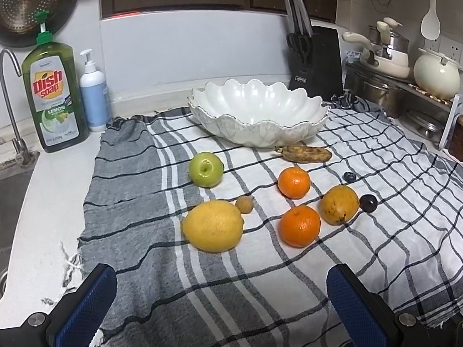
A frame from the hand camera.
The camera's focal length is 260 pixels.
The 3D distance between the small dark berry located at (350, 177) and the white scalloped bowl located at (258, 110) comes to 29.0 centimeters.
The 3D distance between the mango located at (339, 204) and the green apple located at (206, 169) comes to 17.9 centimeters.
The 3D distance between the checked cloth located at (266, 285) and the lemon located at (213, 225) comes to 8.1 centimeters.
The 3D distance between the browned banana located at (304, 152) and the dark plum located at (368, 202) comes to 13.8 centimeters.
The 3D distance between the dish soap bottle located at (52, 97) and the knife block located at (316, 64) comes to 63.1 centimeters.
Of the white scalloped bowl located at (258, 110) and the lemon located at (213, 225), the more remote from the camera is the white scalloped bowl.
